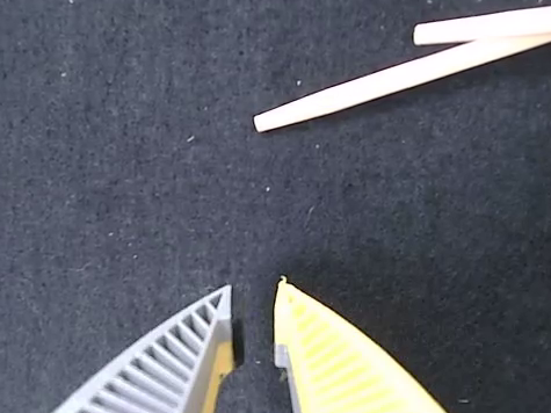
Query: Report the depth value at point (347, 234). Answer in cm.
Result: approx. 13.0 cm
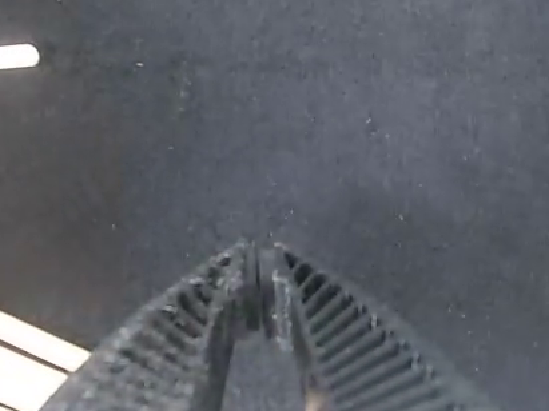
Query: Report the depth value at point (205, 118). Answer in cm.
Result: approx. 16.2 cm
